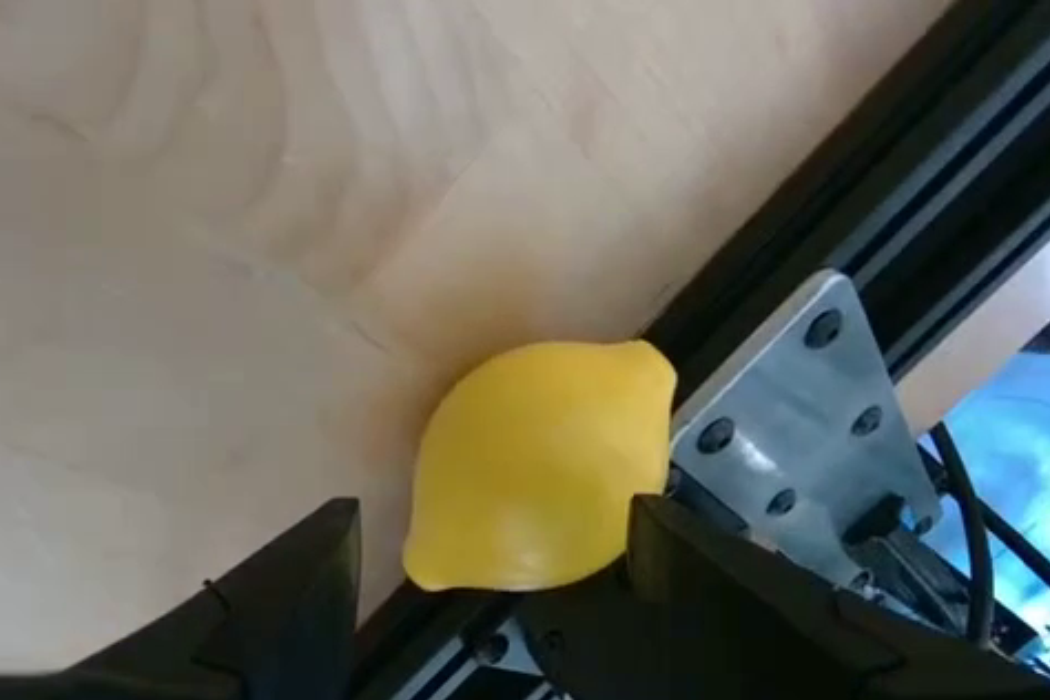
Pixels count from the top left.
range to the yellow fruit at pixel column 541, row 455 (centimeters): 12.6
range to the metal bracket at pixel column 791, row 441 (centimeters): 17.2
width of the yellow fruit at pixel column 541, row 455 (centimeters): 4.7
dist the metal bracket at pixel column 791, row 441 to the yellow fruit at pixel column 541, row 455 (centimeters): 8.2
